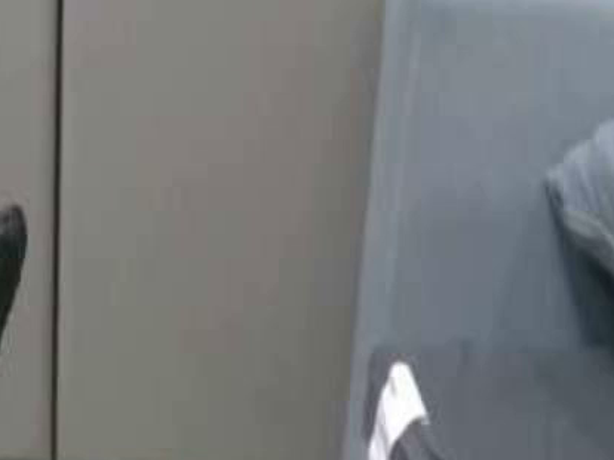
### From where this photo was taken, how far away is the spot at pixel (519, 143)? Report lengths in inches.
It's 32.0 inches away.

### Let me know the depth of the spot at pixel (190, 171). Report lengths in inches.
The depth is 38.8 inches.

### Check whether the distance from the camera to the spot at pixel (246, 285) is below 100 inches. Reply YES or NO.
YES.

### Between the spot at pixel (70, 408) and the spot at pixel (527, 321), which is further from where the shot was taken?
The spot at pixel (70, 408) is the more distant one.

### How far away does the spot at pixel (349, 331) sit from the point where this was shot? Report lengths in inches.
Roughly 42.2 inches from the viewpoint.

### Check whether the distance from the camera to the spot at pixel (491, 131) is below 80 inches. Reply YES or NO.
YES.

